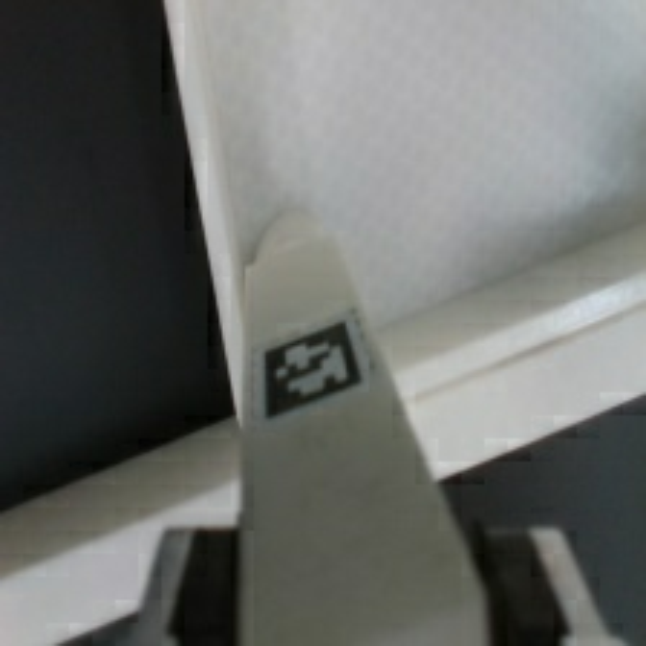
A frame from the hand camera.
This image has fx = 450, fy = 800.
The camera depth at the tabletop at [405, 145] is 17 cm.
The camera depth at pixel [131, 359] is 18 cm.
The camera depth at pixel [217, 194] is 15 cm.
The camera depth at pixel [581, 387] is 17 cm.
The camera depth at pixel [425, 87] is 17 cm.
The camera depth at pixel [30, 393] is 18 cm.
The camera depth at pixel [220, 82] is 16 cm.
